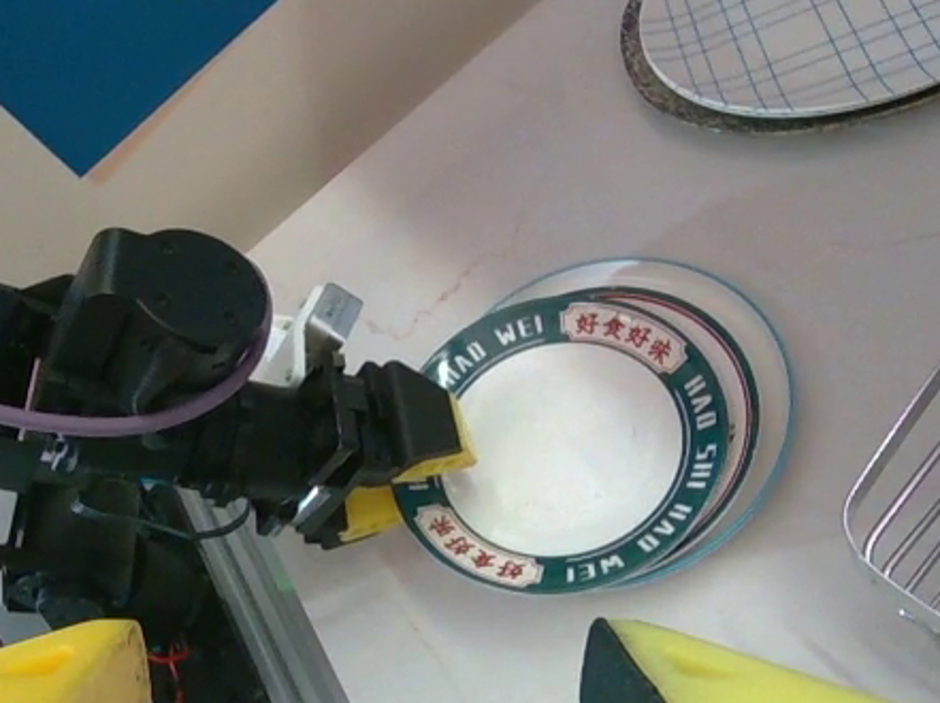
### How much do the fingers need to go left or right to get in line with the dark-green-rimmed plate at pixel <708, 491>? I need it in centimetres. No need to be exact. Digits only. Positive means right.
+17

### Which way is the blue-edged plate at pixel <770, 356>, left or right of the gripper jaws?
right

### Looking down the gripper's axis, how far ahead of the tips is the blue-edged plate at pixel <770, 356>? I need it in centimetres. No need to be exact. Digits only.
32

